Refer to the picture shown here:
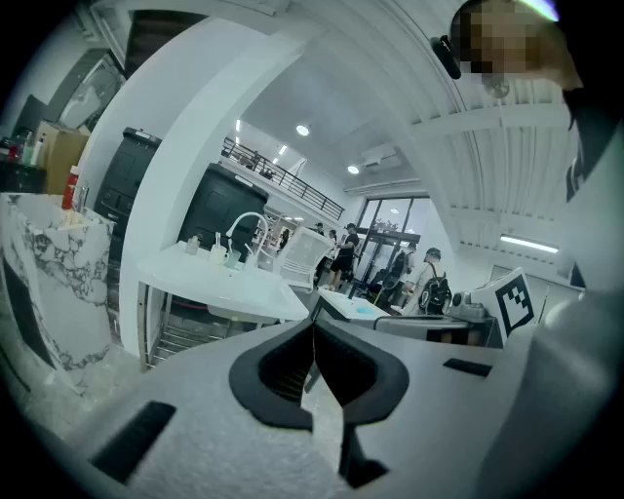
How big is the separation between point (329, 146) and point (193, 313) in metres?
6.61

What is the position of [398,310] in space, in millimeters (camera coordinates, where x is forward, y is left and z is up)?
(1771, -1194, -882)

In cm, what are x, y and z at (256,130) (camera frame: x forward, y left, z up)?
(477.1, 220.3, 469.2)

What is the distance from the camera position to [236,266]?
832 mm

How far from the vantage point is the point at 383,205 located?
6.35 m

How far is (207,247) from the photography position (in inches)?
34.29

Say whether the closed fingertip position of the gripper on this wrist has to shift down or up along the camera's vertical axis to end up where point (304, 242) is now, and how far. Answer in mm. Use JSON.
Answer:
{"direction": "up", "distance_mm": 91}

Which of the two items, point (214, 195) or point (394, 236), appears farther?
point (394, 236)

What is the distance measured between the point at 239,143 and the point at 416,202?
7.43 m

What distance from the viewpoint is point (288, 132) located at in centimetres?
484.1

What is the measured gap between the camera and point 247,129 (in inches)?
180.10

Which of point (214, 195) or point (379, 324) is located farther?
point (214, 195)

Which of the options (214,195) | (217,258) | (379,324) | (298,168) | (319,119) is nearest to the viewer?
(379,324)

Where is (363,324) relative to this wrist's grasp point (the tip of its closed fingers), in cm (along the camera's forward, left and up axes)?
(84.0, -35.9, -50.1)

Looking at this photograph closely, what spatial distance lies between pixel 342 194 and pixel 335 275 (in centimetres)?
559.1

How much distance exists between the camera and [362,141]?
460.0cm

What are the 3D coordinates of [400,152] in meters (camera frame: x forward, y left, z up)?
(4.291, -3.181, 3.410)

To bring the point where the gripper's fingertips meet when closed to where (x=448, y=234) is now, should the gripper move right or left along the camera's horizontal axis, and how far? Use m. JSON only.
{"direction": "right", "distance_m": 3.190}

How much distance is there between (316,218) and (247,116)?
17.128ft

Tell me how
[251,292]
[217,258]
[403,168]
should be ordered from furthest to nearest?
[403,168]
[217,258]
[251,292]

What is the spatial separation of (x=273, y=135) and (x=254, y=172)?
166.0cm

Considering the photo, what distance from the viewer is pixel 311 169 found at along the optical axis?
6391 mm

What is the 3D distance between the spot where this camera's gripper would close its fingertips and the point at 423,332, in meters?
0.11

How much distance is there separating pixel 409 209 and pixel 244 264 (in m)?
6.37

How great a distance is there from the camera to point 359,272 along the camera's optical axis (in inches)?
234.46

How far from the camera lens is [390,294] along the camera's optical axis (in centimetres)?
250.8
